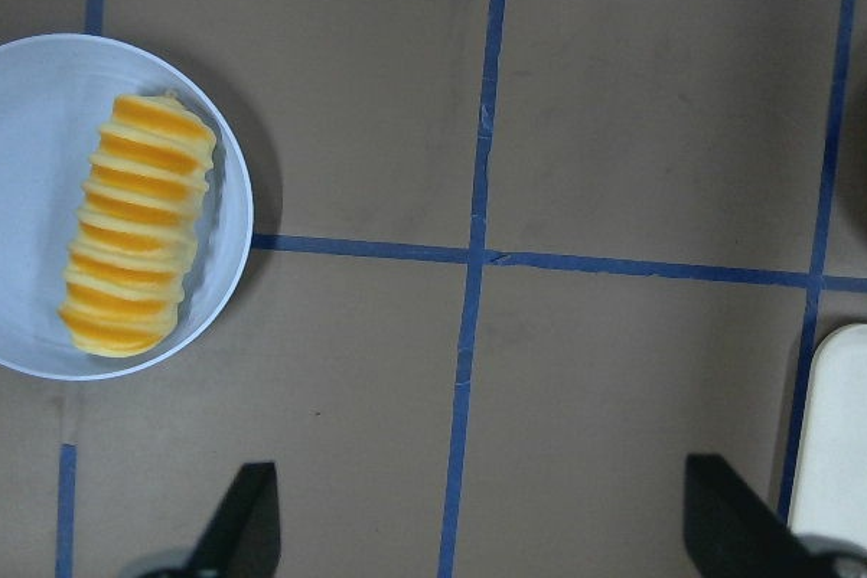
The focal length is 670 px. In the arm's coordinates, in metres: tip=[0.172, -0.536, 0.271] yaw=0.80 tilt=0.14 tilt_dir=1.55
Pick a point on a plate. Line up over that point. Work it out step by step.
Plate: at (38, 94)
Going straight down, the gripper lands at: (405, 314)
Error right in the picture ≈ -0.218 m
Error up in the picture ≈ 0.142 m
Picture right, in the arm's axes = (cos(yaw), sin(yaw)) = (cos(0.80), sin(0.80)) = (0.697, 0.717)
Picture up, in the arm's axes = (-sin(yaw), cos(yaw)) = (-0.717, 0.697)
Move = error right × picture right + error up × picture up = -0.218 × (0.697, 0.717) + 0.142 × (-0.717, 0.697) = (-0.254, -0.057) m
New position = tip + move = (0.172, -0.536) + (-0.254, -0.057) = (-0.082, -0.593) m
Distance to move = √((-0.254)² + (-0.057)²) = 0.260 m
Lined up before the move (within 0.02 m)? 0.260 ≥ 0.02, so no
